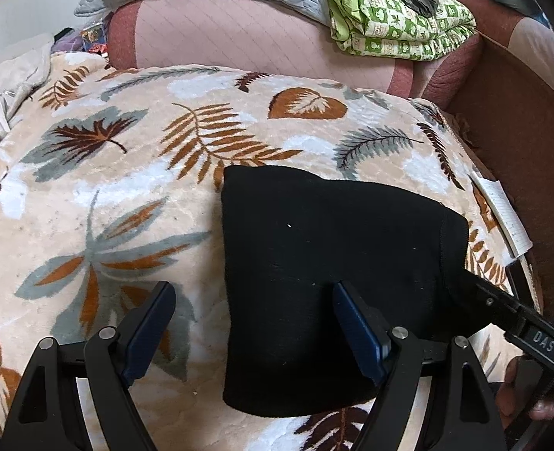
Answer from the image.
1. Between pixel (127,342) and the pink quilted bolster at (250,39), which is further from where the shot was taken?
pink quilted bolster at (250,39)
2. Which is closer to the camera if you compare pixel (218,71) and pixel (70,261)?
pixel (70,261)
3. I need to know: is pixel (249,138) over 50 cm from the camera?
Nope.
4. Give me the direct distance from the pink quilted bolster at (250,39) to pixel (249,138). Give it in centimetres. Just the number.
32.2
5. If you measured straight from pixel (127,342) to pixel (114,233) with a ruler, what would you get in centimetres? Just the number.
12.7
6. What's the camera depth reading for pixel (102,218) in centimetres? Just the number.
16.1
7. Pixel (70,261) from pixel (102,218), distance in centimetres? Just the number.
4.7
